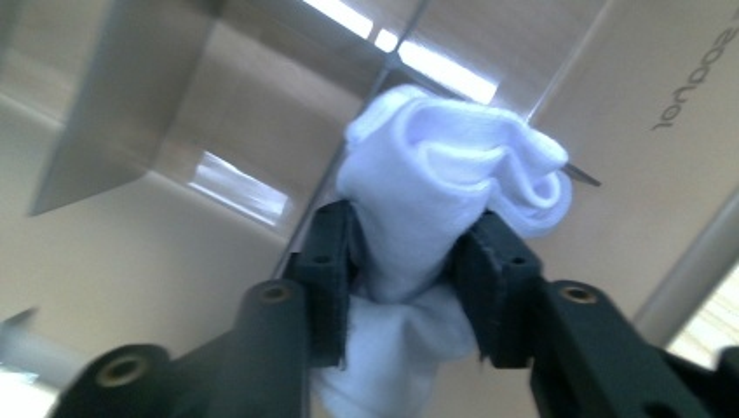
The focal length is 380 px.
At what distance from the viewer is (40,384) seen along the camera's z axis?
0.067 meters

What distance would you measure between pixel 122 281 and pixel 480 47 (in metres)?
0.128

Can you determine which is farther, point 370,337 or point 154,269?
point 154,269

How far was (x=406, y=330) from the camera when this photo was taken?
0.081 meters

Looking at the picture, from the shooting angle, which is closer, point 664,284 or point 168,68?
point 664,284

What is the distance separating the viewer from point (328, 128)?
13.6 cm

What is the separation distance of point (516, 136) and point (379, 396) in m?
0.064

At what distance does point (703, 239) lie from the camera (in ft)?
0.213

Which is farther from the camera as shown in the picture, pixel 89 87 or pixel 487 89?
pixel 487 89

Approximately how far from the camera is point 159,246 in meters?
0.111

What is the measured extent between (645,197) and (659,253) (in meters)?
0.014

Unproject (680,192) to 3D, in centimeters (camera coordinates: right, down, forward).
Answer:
(5.9, -0.3, 7.1)

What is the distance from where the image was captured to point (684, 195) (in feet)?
0.230

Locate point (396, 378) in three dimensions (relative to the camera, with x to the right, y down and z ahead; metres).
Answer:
(0.006, 0.036, 0.079)

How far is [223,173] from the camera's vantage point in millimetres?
140

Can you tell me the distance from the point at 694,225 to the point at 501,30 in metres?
0.089

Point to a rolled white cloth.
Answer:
(445,183)

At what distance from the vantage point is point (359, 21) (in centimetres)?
12.6
